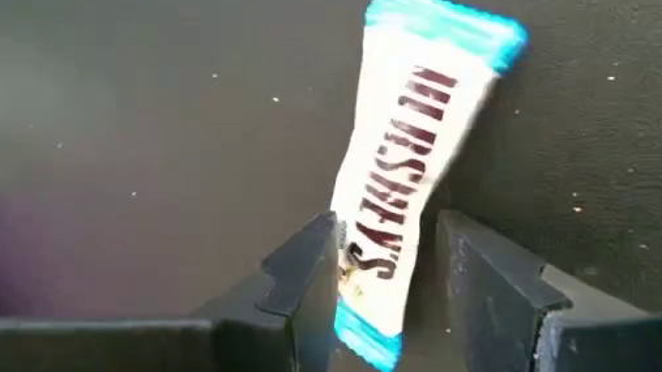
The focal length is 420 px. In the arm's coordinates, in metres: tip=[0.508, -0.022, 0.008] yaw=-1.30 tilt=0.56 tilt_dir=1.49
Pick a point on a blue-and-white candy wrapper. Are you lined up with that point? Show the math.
Blue-and-white candy wrapper: at (414, 169)
Going straight down, the gripper lands at: (395, 227)
Error right in the image ≈ 0.007 m
Error up in the image ≈ 0.018 m
Image right, in the arm's axes = (cos(yaw), sin(yaw)) = (cos(-1.30), sin(-1.30)) = (0.267, -0.964)
Image up, in the arm's axes = (-sin(yaw), cos(yaw)) = (0.964, 0.267)
Move = error right × image right + error up × image up = 0.007 × (0.267, -0.964) + 0.018 × (0.964, 0.267) = (0.019, -0.002) m
Target = tip + move = (0.508, -0.022) + (0.019, -0.002) = (0.527, -0.024) m
Distance to move = √(0.019² + (-0.002)²) = 0.019 m
Lined up (within 0.02 m)? 0.019 < 0.02, so yes
